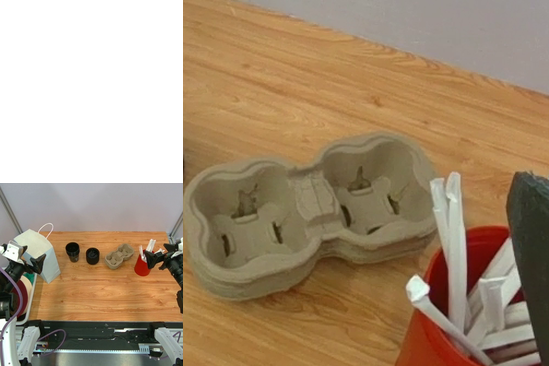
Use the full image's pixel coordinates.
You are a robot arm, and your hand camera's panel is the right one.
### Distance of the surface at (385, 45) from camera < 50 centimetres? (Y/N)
N

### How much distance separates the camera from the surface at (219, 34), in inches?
Somewhere near 31.1 inches.

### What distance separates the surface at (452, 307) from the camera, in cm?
The surface at (452, 307) sits about 46.3 centimetres away.

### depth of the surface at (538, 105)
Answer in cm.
The surface at (538, 105) sits about 77.6 centimetres away.

